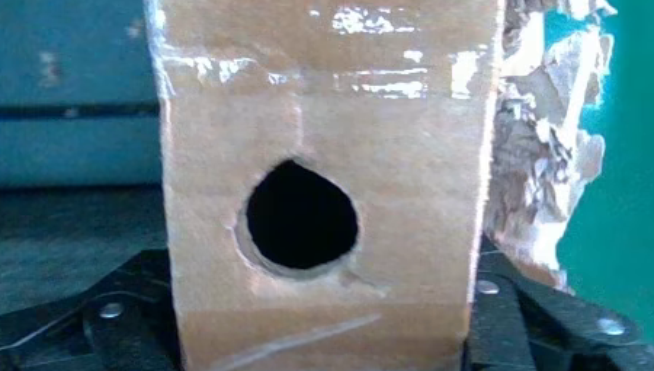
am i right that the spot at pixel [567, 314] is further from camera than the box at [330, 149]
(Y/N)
Y
